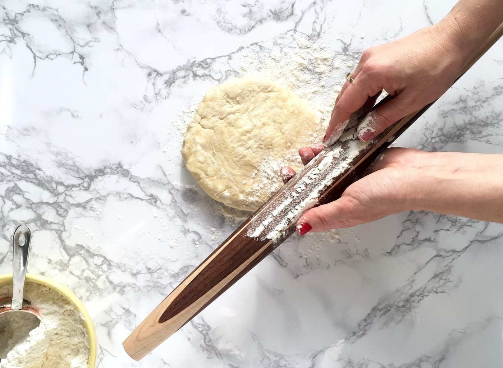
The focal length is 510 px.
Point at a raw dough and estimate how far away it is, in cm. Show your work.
Location: (247, 140)
Edges: (200, 185), (293, 94)
Apparent size = √((293 - 200)² + (185 - 94)²) = 130 px
True size ≈ 15.1 cm
Distance = focal length × true size / apparent size = 510 × 15.1 / 130 = 59.2 cm
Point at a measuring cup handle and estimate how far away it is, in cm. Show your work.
Location: (19, 264)
Edges: (15, 309), (22, 225)
Apparent size = √((22 - 15)² + (309 - 225)²) = 84 px
True size ≈ 9.6 cm
Distance = focal length × true size / apparent size = 510 × 9.6 / 84 = 58.3 cm
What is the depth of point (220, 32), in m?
0.63
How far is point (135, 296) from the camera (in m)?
0.63
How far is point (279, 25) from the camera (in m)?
0.63
